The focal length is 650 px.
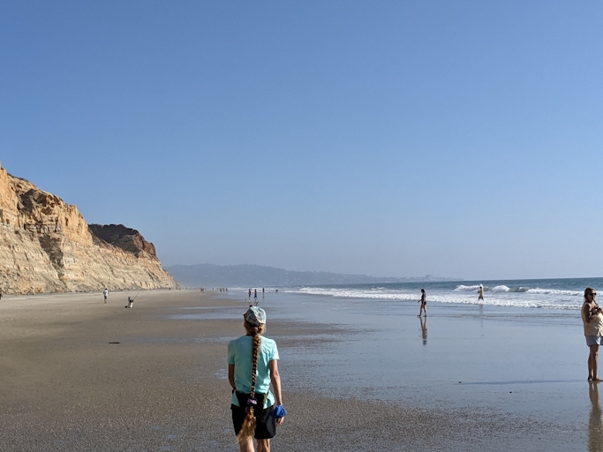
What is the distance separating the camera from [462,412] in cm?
843

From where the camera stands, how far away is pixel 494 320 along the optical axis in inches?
1017

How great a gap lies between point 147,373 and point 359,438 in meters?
6.16

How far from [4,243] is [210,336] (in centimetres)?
4773

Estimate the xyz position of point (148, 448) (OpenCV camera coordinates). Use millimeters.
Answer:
(-1575, 2294, 6823)

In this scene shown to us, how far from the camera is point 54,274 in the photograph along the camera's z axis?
7163cm

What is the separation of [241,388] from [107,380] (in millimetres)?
7298

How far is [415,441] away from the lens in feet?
22.9

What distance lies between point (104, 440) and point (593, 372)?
24.8 feet

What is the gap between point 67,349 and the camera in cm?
1643

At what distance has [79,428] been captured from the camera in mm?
7720

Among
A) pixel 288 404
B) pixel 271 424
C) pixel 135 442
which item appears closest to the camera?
pixel 271 424

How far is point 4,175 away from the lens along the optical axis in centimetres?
6587

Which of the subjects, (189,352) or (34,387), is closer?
(34,387)

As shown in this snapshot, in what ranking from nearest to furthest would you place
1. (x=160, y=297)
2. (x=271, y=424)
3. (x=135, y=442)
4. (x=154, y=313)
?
1. (x=271, y=424)
2. (x=135, y=442)
3. (x=154, y=313)
4. (x=160, y=297)

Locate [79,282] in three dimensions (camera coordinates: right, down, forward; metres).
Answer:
(-26.87, 6.78, 79.36)

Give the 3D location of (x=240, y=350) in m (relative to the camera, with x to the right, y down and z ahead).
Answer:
(-0.46, 0.95, 5.00)

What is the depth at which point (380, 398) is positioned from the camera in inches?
378

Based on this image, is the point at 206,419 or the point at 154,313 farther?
the point at 154,313

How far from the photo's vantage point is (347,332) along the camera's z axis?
70.7 feet

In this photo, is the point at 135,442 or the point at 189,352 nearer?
the point at 135,442

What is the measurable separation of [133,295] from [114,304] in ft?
94.9

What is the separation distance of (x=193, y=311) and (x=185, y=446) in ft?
104
